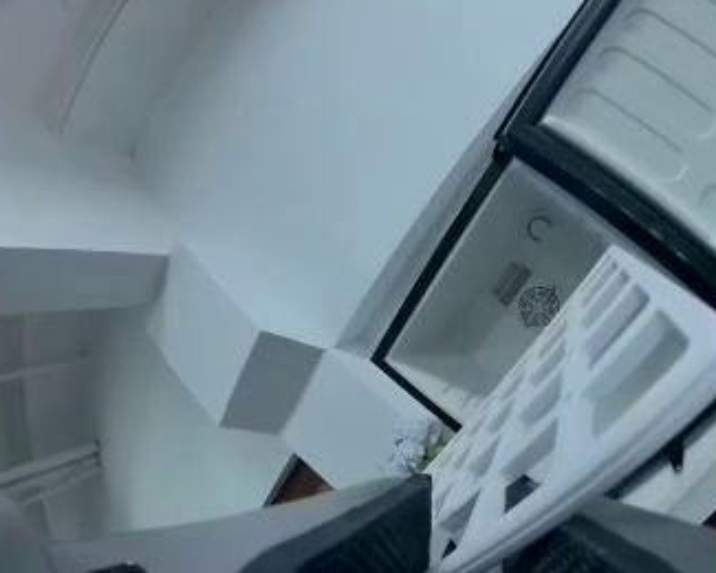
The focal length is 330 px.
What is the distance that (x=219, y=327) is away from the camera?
3.337 ft

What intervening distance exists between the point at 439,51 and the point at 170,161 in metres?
1.27

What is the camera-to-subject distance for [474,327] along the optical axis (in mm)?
638

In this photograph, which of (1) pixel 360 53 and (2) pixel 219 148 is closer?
(1) pixel 360 53

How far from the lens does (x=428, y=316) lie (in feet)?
1.71

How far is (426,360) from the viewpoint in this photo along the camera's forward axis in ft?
1.84

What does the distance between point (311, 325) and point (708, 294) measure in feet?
3.24

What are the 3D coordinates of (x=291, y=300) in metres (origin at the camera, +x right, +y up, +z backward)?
(-0.214, -0.045, -1.109)

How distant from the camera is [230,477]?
133.0 centimetres

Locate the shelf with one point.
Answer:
(606, 358)

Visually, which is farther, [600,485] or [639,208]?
[639,208]

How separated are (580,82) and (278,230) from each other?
3.306 ft

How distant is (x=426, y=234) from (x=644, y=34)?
779mm

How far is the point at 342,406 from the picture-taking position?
3.178ft

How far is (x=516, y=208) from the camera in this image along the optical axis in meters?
0.48

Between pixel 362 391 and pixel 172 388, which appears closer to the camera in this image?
pixel 362 391

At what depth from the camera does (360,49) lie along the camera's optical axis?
1030 millimetres

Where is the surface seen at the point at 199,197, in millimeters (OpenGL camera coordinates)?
(-663, 367, -1393)
